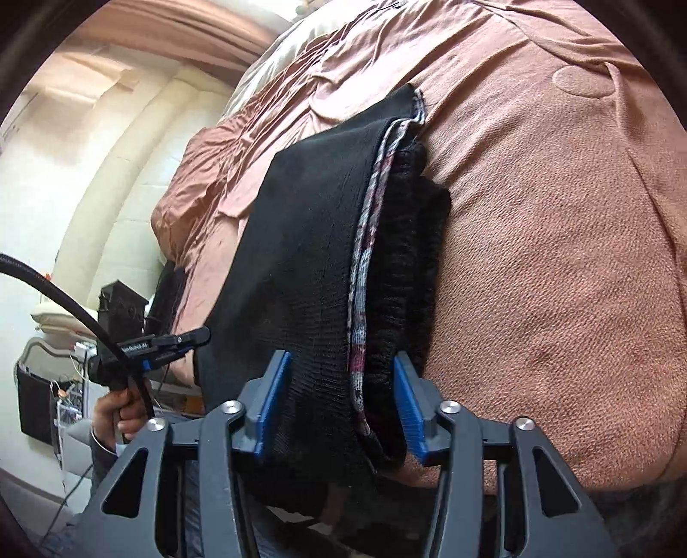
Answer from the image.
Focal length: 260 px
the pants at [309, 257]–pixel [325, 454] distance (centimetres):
10.8
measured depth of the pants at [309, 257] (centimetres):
15.3
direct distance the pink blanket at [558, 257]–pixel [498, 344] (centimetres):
5.2
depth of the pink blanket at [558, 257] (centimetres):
10.1
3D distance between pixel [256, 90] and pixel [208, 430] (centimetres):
110.9
